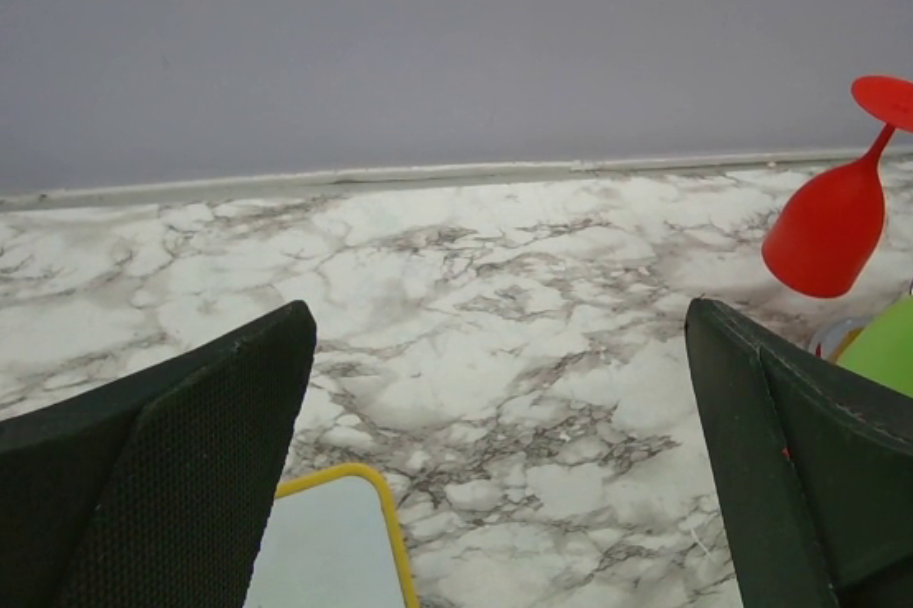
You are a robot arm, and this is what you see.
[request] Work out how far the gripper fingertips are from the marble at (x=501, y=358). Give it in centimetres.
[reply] 40.1 cm from the fingertips.
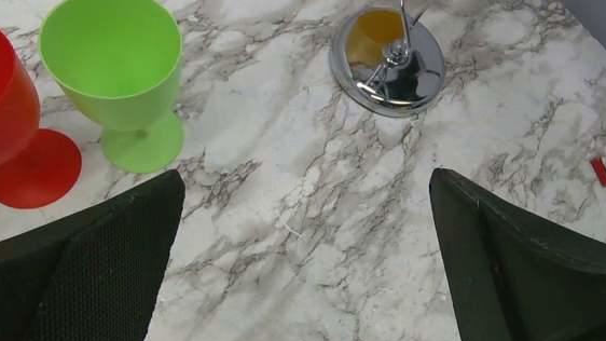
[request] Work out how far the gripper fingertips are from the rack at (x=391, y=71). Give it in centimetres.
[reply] 37.0 cm from the fingertips.
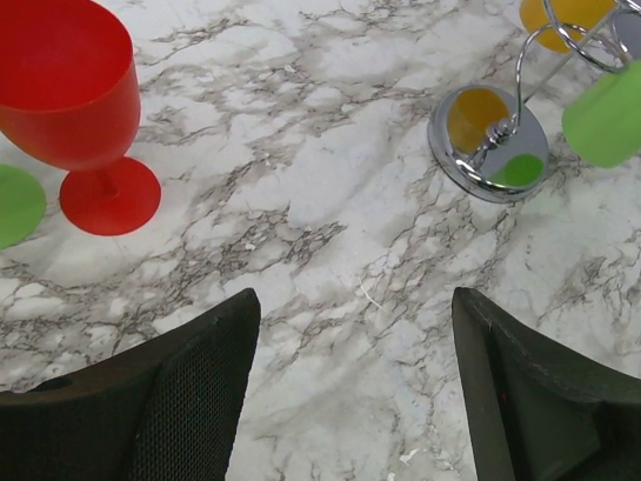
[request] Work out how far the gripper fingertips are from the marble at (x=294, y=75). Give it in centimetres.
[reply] 39.5 cm from the fingertips.
